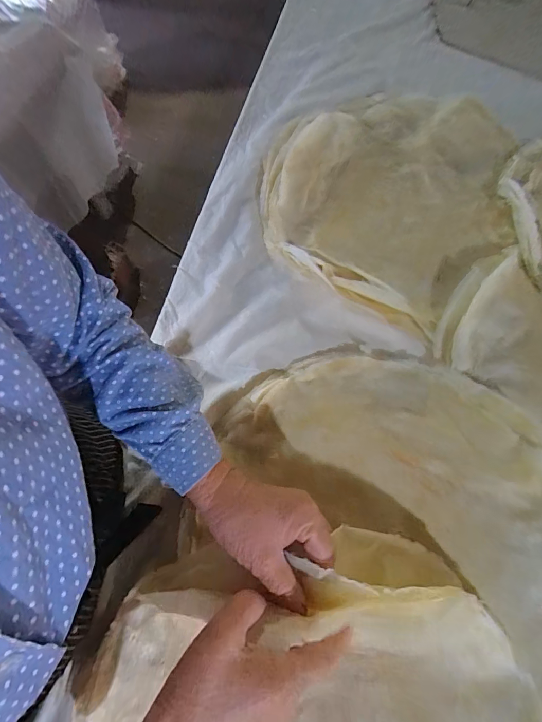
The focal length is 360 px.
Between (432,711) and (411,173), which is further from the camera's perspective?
(411,173)

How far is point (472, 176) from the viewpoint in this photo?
53.4 centimetres

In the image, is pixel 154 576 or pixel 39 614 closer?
pixel 39 614

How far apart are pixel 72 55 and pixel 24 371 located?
99.7cm

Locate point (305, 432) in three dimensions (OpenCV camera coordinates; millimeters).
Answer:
(38, 79, 401)

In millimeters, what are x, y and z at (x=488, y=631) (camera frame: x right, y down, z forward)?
(185, 231, 309)

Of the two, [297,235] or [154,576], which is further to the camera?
[297,235]

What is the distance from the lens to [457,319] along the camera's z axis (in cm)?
41.8

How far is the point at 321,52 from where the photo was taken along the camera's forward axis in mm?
734

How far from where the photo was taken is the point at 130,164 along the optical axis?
1558 millimetres

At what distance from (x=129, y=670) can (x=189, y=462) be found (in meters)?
0.208

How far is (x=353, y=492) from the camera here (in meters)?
0.373

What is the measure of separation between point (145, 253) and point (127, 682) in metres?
1.444

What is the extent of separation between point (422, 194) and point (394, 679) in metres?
0.556

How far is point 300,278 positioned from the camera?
0.477 metres

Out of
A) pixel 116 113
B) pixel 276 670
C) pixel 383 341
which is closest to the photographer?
pixel 276 670

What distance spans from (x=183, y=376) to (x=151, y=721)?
0.790 feet

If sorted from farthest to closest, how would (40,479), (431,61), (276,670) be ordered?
(431,61) > (276,670) > (40,479)

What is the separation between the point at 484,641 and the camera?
12.20 inches

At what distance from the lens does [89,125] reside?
0.926 m

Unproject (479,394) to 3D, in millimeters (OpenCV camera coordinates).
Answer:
(220, 36, 384)

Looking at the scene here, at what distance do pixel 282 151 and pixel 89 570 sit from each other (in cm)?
55.4

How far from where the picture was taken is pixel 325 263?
0.444 m
